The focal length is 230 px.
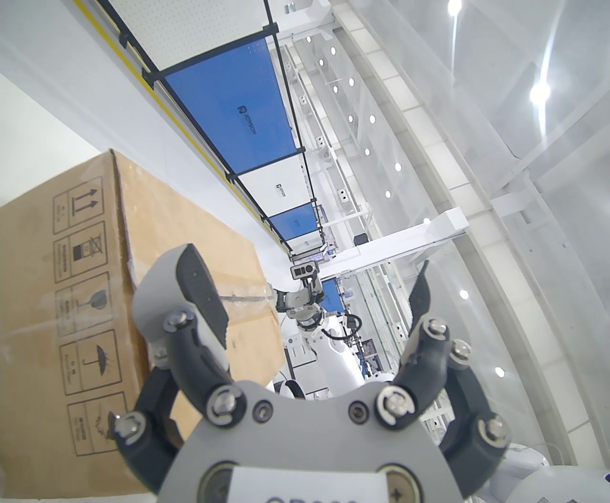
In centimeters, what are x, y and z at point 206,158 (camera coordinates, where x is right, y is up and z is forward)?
(-125.3, 112.5, 269.5)

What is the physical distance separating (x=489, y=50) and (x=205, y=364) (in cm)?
534.4

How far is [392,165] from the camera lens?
6106 millimetres

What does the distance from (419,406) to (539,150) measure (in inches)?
189.85

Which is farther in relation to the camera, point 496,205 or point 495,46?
point 496,205

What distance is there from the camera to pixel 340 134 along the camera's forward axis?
23.073ft

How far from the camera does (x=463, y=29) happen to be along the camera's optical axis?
11.342 feet

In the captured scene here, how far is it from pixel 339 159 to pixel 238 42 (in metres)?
5.479

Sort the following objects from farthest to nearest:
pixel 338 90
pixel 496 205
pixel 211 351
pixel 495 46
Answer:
pixel 338 90 → pixel 496 205 → pixel 495 46 → pixel 211 351

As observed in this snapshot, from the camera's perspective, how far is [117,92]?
55.99 inches

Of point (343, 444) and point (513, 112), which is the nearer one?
point (343, 444)

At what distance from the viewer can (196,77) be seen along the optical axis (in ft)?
6.458

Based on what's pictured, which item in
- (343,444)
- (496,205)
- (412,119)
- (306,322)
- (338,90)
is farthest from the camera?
(338,90)

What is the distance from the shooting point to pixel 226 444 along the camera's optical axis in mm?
54

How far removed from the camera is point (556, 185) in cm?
307.9

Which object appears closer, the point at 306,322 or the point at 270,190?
the point at 306,322

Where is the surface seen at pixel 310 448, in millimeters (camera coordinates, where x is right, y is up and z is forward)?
(0, -48, 53)

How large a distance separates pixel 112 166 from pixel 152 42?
7.835 ft

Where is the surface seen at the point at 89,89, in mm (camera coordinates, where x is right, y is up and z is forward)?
(-1271, 932, 1187)

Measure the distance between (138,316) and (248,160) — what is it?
11.127 feet

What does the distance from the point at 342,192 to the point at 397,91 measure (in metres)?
2.768

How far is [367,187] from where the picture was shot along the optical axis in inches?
270.09

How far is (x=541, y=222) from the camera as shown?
3538mm
